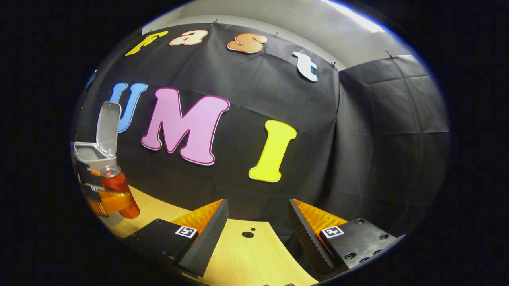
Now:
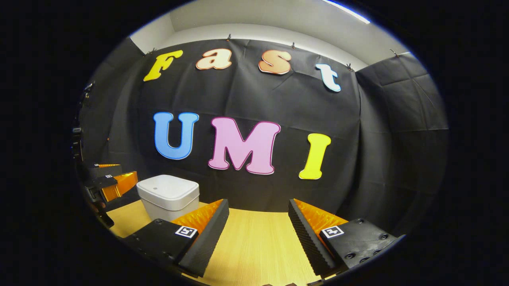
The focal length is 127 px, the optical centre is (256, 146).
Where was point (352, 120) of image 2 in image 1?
[326, 116]
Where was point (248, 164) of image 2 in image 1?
[182, 147]
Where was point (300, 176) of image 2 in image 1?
[251, 175]
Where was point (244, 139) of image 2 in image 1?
[183, 114]
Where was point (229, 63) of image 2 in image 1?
[199, 41]
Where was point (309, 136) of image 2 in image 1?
[267, 122]
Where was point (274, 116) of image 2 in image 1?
[226, 92]
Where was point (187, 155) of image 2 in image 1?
[125, 129]
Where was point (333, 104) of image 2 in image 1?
[305, 93]
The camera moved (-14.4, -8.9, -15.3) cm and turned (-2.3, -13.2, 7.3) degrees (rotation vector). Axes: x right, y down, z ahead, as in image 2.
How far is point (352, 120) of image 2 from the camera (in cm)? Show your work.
Match in image 1: (326, 116)
Lens distortion: too large to triangulate
Depth ≈ 69.6 cm
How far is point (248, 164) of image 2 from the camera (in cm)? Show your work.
Match in image 1: (182, 147)
Lens distortion: too large to triangulate
Depth ≈ 66.3 cm
